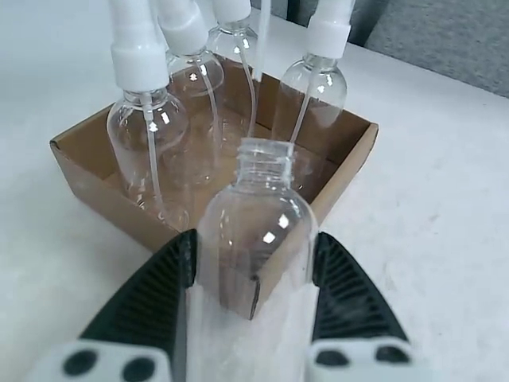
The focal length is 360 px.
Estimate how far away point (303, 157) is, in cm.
24.3
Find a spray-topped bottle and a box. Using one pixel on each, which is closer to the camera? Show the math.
Spray-topped bottle: pixel (149, 121), depth ≈ 17.1 cm
Box: pixel (82, 150), depth ≈ 22.4 cm
Compare the depths: 17.1 < 22.4
Answer: spray-topped bottle
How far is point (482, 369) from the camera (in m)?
0.209
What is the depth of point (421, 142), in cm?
33.3
